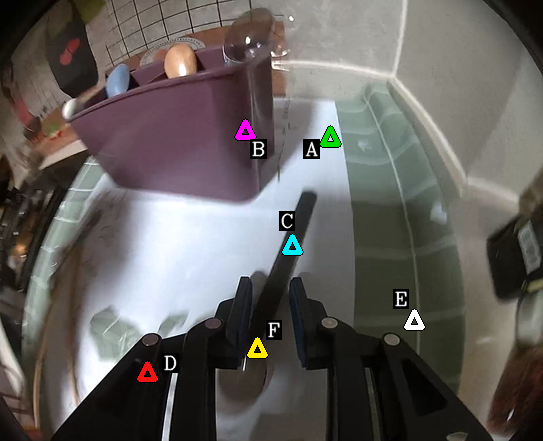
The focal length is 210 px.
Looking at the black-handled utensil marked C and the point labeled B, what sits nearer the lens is the point labeled B.
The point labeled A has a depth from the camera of 20.1 centimetres.
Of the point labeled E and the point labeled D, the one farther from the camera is the point labeled E.
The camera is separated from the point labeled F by 11.4 centimetres.
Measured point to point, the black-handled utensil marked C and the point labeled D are 11.8 centimetres apart.
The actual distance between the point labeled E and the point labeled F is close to 10.6 centimetres.
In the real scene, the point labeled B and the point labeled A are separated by 12.8 centimetres, point to point.
